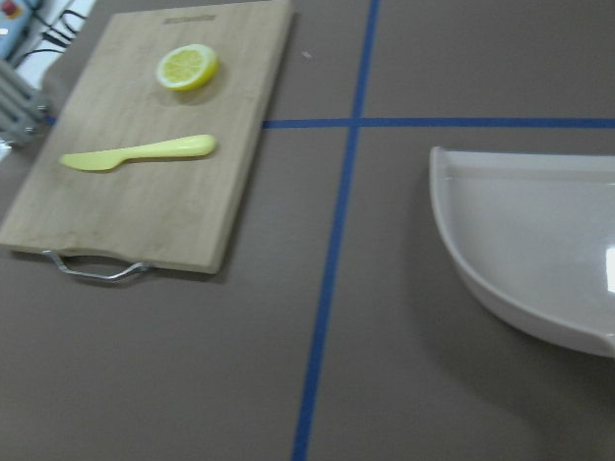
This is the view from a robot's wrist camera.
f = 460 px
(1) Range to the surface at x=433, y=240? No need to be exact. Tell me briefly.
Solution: About 35 cm from the camera.
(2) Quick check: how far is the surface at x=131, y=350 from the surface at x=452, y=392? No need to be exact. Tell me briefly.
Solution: Straight line: 25 cm.
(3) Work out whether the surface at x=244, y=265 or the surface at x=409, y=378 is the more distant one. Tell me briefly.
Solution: The surface at x=244, y=265 is farther.
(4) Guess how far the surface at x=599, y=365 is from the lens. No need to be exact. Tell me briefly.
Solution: 28 cm or so.
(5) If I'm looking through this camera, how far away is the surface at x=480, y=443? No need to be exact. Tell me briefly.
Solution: Close to 28 cm.
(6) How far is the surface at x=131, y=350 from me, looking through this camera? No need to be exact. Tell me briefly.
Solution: It's about 37 cm away.
